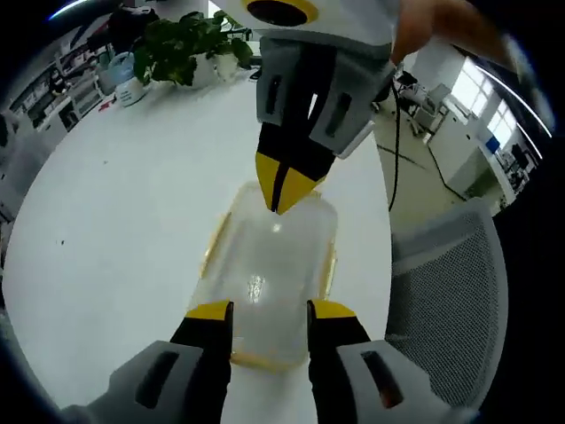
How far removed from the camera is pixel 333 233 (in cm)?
26.6

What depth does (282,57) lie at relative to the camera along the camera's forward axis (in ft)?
0.284

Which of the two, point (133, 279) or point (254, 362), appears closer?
point (254, 362)

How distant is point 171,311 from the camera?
0.590ft

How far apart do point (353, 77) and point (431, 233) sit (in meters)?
0.251

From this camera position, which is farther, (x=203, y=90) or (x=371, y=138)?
(x=203, y=90)

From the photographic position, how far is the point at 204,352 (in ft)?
0.168

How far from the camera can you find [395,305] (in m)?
0.232

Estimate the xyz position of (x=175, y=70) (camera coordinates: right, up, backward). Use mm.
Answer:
(-312, 416, -364)

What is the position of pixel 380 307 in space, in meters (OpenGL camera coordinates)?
(0.139, -0.133, -0.213)

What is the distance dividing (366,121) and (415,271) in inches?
10.10

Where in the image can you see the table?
[114, 203]

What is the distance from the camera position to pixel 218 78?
0.472 m

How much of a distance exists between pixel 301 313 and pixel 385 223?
202 mm

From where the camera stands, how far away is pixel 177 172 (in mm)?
292

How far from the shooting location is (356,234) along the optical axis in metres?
0.269

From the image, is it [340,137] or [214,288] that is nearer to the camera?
[340,137]

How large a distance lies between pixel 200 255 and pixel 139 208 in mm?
145
